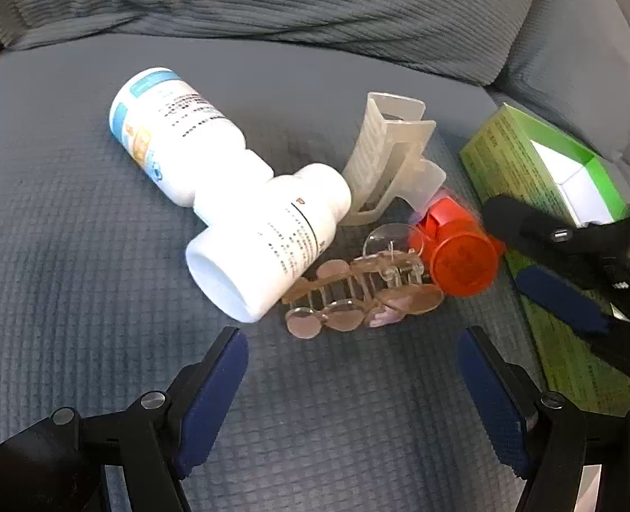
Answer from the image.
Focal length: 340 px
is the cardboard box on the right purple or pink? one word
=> Green
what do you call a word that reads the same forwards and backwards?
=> It's called a palindrome.
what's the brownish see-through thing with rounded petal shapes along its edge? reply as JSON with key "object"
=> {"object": "hair claw clip"}
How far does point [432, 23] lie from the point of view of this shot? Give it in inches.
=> 11.8 inches
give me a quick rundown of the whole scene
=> A handful of small items is piled on a grey textured couch, including white bottles, a hair clip, a translucent plastic holder and a red-orange plastic piece. A green cardboard box lies open at the right, and black gripper fingers with blue pads reach in from the edges.
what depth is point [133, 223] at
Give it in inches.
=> 6.6 inches
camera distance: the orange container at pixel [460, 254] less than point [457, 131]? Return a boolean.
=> true
